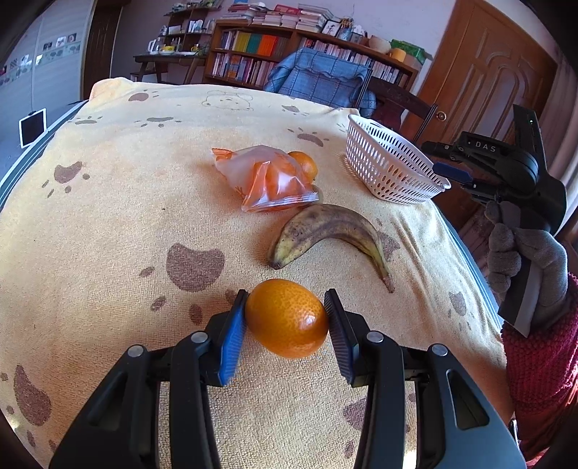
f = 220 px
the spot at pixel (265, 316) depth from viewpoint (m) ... 0.10
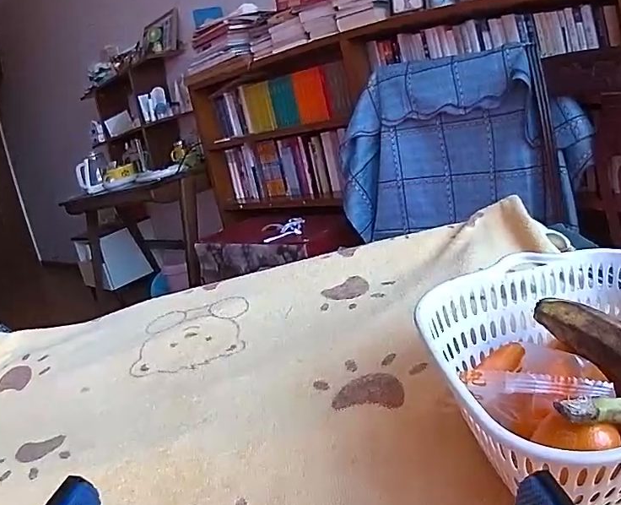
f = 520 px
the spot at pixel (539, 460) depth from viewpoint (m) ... 0.15
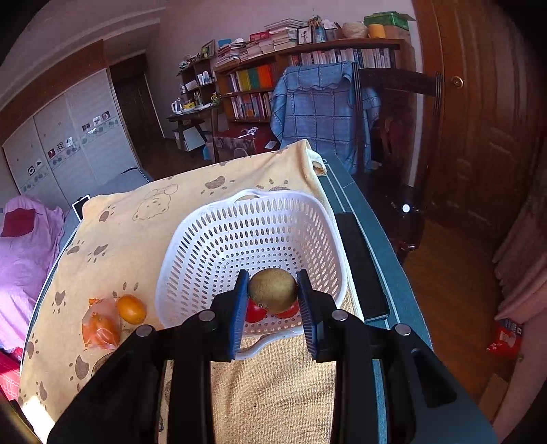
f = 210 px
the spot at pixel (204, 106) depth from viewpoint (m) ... 1.76
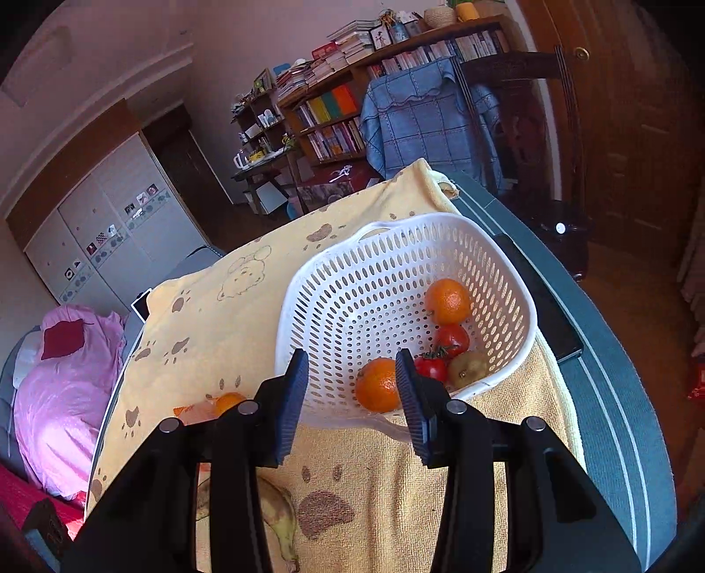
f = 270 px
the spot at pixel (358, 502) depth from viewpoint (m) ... 0.15
